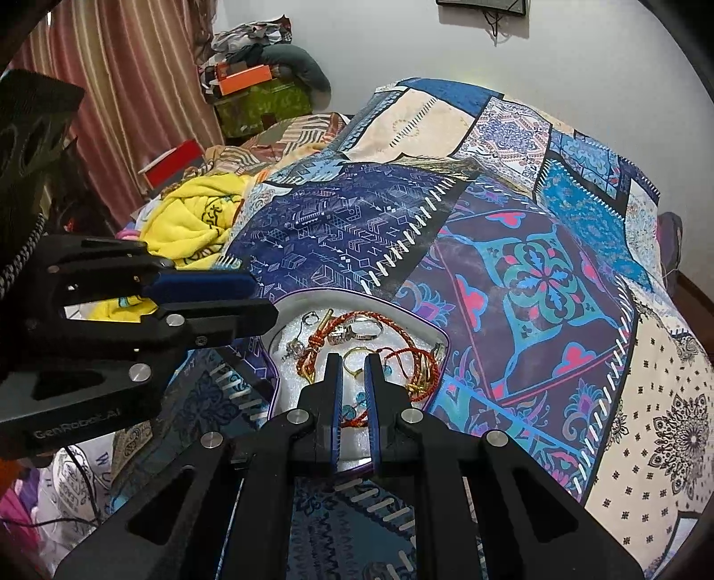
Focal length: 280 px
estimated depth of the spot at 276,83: 1.164 m
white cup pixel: not in this picture
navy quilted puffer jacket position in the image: navy quilted puffer jacket not found
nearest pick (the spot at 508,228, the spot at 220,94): the spot at 508,228
